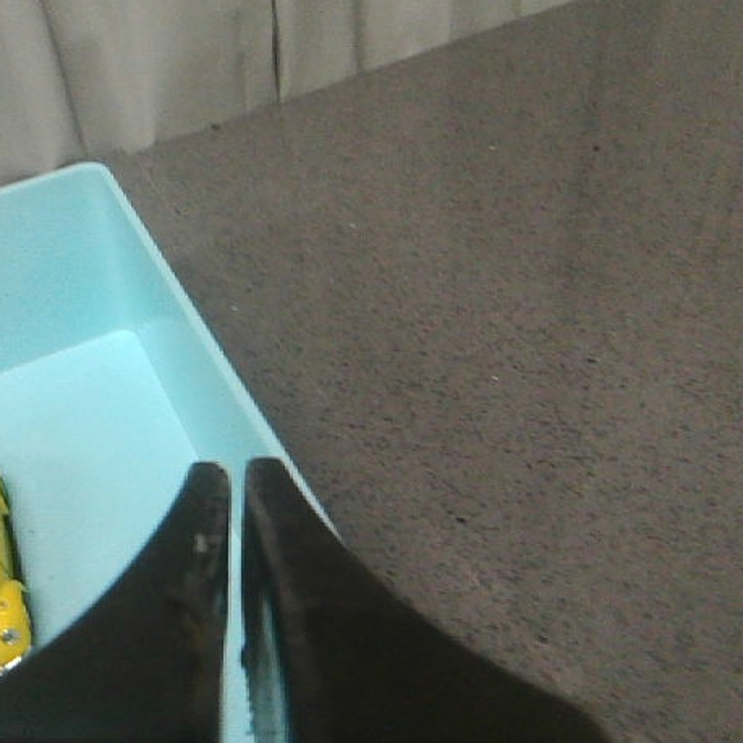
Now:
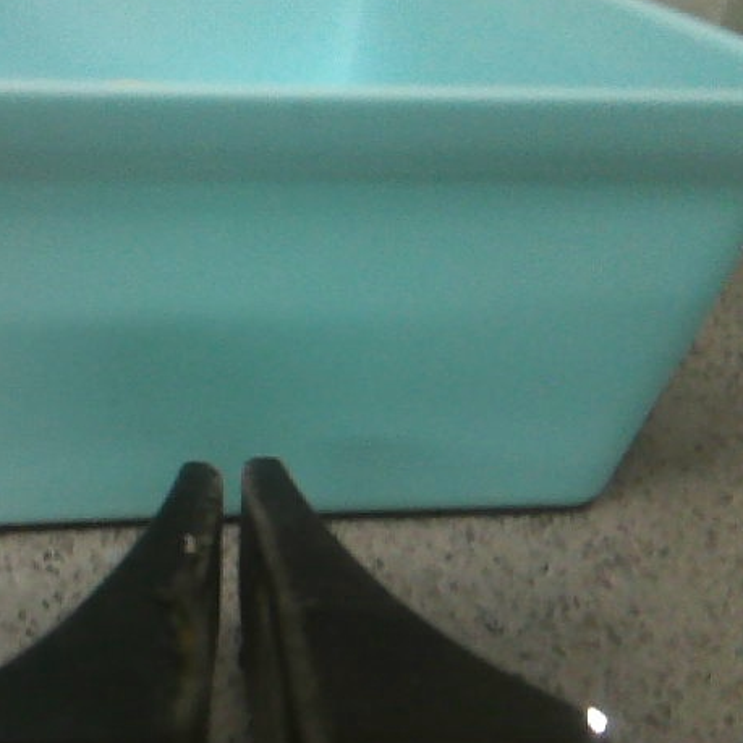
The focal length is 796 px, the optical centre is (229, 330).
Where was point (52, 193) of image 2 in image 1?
out of view
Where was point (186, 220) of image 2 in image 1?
out of view
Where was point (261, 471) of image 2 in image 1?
on the gripper
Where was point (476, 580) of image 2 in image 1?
out of view
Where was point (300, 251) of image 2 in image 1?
out of view
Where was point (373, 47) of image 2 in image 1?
[141, 312]
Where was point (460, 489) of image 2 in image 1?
out of view
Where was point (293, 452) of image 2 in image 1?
out of view
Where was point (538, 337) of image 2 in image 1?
out of view
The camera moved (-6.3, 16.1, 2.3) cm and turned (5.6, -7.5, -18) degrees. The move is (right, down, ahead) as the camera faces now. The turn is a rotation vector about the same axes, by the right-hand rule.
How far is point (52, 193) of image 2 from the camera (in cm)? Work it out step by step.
Same point in image 1: out of view, so can't triangulate
Depth ≈ 12.3 cm
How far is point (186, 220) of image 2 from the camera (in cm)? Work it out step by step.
Same point in image 1: out of view, so can't triangulate
Depth ≈ 12.8 cm
